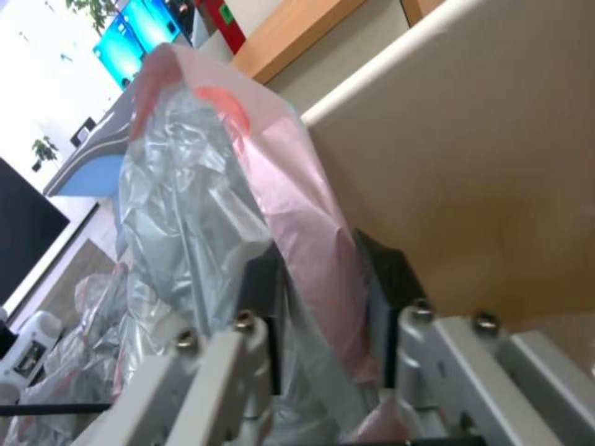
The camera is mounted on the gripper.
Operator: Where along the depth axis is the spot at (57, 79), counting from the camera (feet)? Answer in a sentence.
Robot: The spot at (57, 79) sits 13.4 ft from the camera.
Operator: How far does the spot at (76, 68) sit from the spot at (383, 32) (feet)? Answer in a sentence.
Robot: Measured point to point, the spot at (383, 32) and the spot at (76, 68) are 17.4 ft apart.
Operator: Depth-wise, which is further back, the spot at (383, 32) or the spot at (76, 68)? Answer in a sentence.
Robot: Ranking the spot at (383, 32) and the spot at (76, 68) by depth, the farther comes out as the spot at (76, 68).
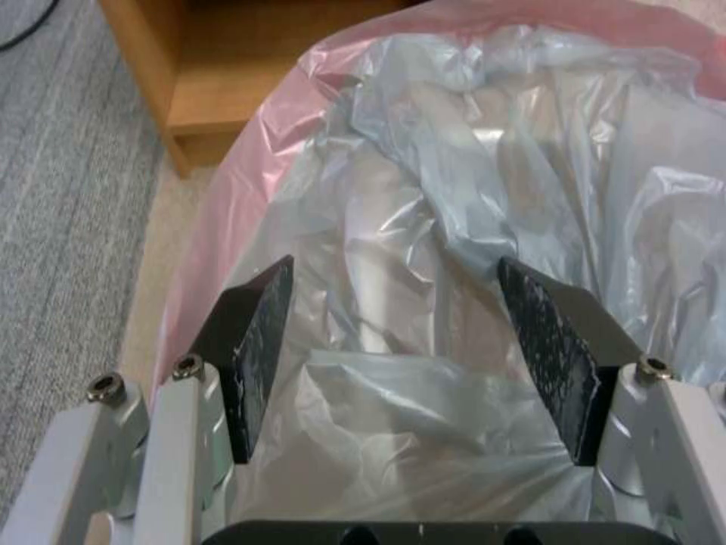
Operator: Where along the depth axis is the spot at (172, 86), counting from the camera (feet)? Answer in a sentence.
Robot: The spot at (172, 86) sits 1.5 ft from the camera.
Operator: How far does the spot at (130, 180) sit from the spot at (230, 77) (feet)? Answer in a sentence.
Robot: Measured point to point, the spot at (230, 77) and the spot at (130, 180) are 0.6 ft apart.
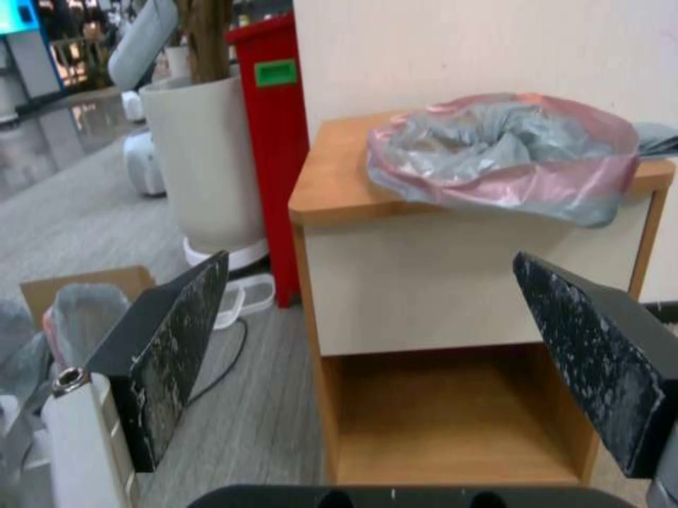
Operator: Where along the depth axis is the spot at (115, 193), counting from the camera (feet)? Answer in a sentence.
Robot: The spot at (115, 193) sits 6.5 ft from the camera.
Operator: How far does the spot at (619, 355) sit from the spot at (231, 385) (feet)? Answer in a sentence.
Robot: Measured point to point, the spot at (231, 385) and the spot at (619, 355) are 2.8 ft apart.
